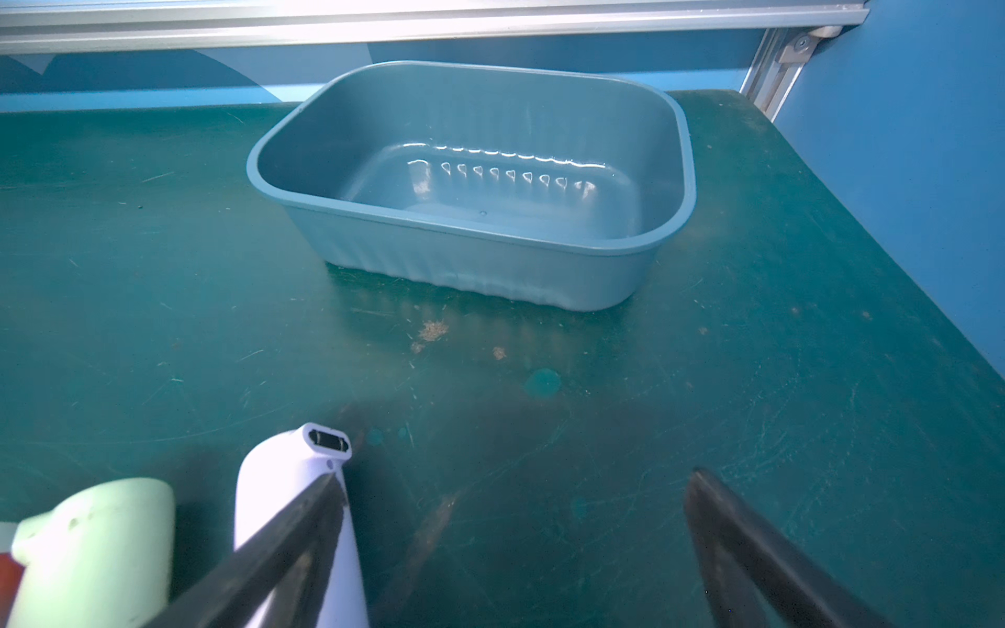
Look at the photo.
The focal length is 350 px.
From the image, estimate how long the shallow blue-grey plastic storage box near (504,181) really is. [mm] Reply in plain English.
Lengthwise, the shallow blue-grey plastic storage box near (504,181) comes in at around 239 millimetres.

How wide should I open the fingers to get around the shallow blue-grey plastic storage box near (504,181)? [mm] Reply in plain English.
For the shallow blue-grey plastic storage box near (504,181), the width is 159 millimetres.

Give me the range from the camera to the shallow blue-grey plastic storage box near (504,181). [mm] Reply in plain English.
The shallow blue-grey plastic storage box near (504,181) lies at roughly 295 millimetres from the camera.

